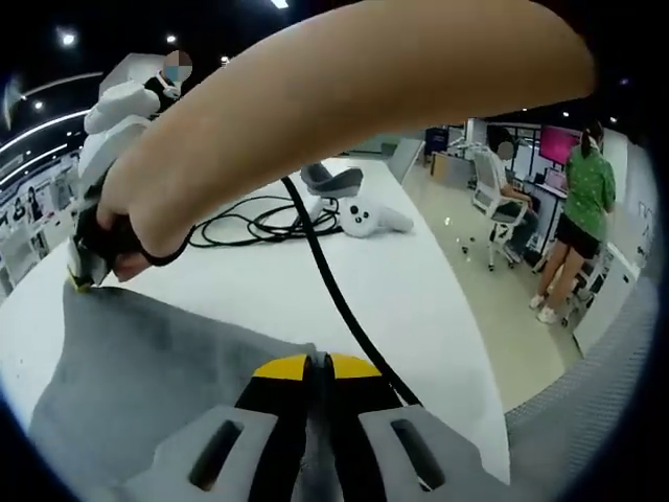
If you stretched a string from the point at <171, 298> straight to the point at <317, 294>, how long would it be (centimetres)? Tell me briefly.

~19.0 cm

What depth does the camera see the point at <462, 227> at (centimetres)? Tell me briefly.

I'd say 248.9 cm.

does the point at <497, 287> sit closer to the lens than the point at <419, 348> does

Nope

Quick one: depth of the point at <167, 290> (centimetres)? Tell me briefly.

Approximately 24.1 cm.

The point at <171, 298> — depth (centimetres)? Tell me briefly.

23.0 cm.

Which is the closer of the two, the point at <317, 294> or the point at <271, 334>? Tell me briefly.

I'd say the point at <271, 334>.

